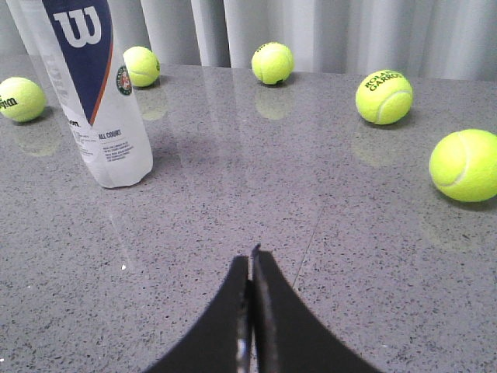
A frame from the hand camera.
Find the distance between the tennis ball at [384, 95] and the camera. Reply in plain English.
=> The tennis ball at [384, 95] sits about 0.439 m away.
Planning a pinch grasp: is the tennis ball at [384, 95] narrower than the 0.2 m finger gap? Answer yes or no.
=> Yes
